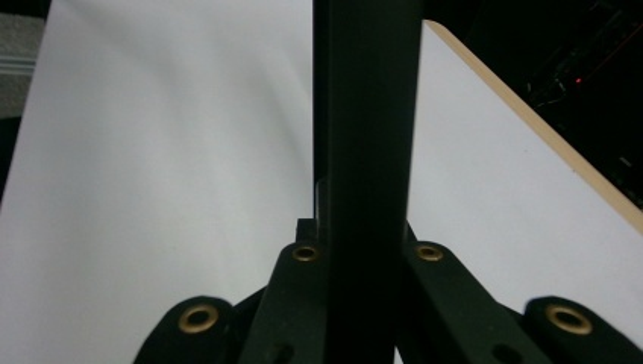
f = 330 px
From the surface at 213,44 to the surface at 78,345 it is 27 centimeters.
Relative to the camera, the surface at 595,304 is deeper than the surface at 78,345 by 11 centimeters.
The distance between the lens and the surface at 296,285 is 6 centimeters.
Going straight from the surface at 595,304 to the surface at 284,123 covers 28 centimeters.
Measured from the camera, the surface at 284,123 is 28 centimeters away.
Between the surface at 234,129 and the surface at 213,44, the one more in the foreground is the surface at 234,129.
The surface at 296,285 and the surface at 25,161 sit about 21 centimeters from each other.
